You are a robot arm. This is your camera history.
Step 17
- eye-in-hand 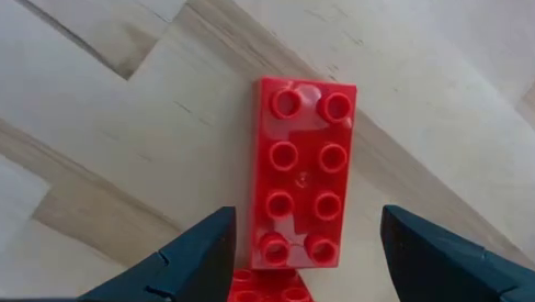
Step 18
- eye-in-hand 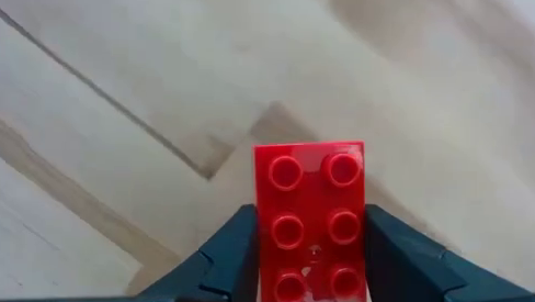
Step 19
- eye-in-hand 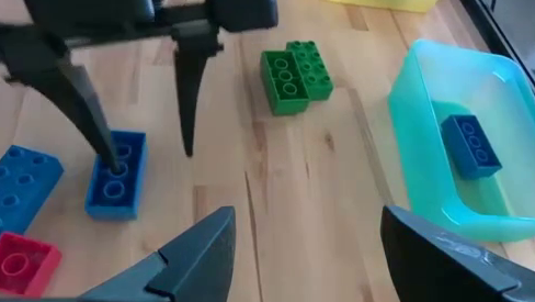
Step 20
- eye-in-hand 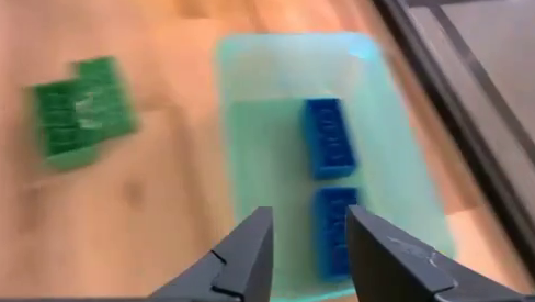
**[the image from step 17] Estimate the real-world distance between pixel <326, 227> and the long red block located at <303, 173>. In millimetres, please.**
21 mm

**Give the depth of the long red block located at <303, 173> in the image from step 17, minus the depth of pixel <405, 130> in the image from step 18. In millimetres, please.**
-38 mm

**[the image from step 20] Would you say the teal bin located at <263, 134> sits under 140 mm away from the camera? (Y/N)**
N

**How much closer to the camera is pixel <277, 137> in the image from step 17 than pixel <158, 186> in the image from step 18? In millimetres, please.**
38 mm

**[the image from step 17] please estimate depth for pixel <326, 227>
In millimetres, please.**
120 mm

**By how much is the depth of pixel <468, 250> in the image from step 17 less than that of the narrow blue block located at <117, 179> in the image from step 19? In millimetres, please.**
182 mm

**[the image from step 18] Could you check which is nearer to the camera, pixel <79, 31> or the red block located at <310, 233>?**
The red block located at <310, 233>

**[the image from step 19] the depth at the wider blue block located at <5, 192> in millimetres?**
234 mm

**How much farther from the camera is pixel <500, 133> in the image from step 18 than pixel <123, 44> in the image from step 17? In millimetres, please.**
31 mm

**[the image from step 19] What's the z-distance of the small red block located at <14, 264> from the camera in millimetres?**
216 mm

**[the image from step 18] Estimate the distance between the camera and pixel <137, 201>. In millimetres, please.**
152 mm

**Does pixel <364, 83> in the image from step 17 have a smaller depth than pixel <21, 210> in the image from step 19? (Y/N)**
Y

